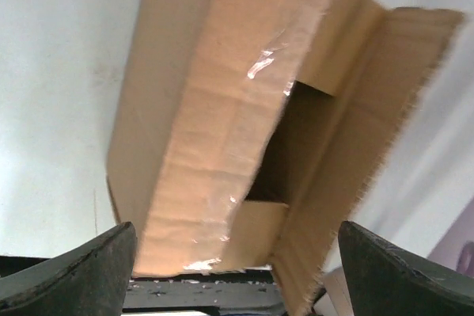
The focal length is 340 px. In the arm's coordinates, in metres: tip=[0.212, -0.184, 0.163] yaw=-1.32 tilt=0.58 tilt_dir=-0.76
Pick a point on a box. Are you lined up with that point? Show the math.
Box: pixel (237, 200)
Going straight down, the gripper lands at: (207, 191)
Error right in the image ≈ 0.017 m
Error up in the image ≈ -0.011 m
Image right, in the arm's axes = (cos(yaw), sin(yaw)) = (cos(-1.32), sin(-1.32)) = (0.248, -0.969)
Image up, in the arm's axes = (-sin(yaw), cos(yaw)) = (0.969, 0.248)
Move = error right × image right + error up × image up = 0.017 × (0.248, -0.969) + (-0.011) × (0.969, 0.248) = (-0.006, -0.019) m
Goal = tip + move = (0.212, -0.184) + (-0.006, -0.019) = (0.206, -0.203) m
Distance to move = √((-0.006)² + (-0.019)²) = 0.01992 m
Lined up (within 0.02 m)? 0.01992 < 0.02, so yes
